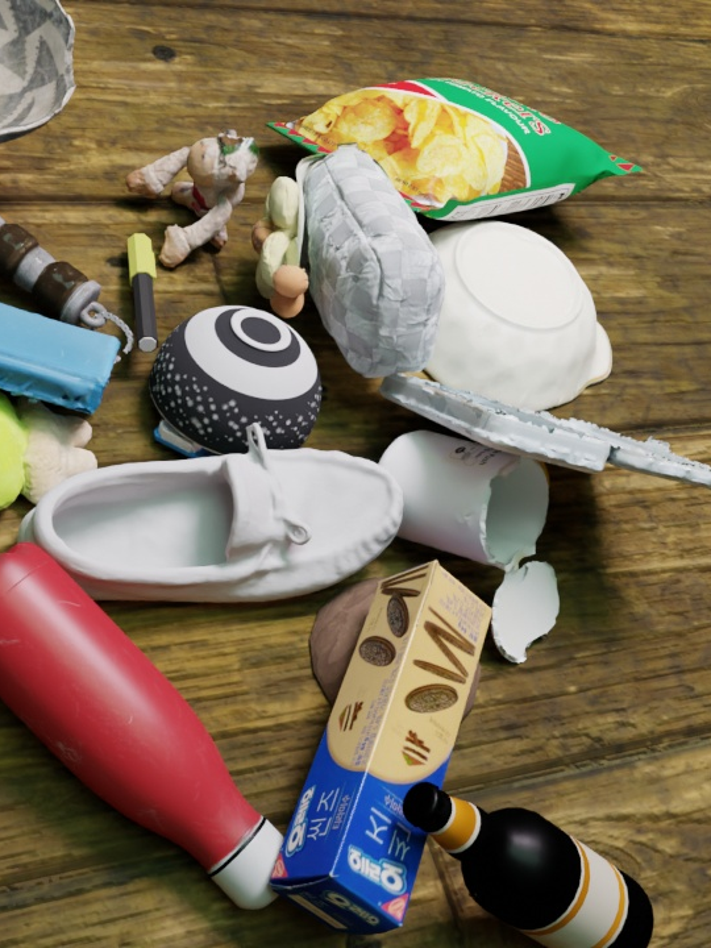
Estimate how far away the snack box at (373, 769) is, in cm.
68.0
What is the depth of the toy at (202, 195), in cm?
91.0
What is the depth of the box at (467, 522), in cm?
82.4
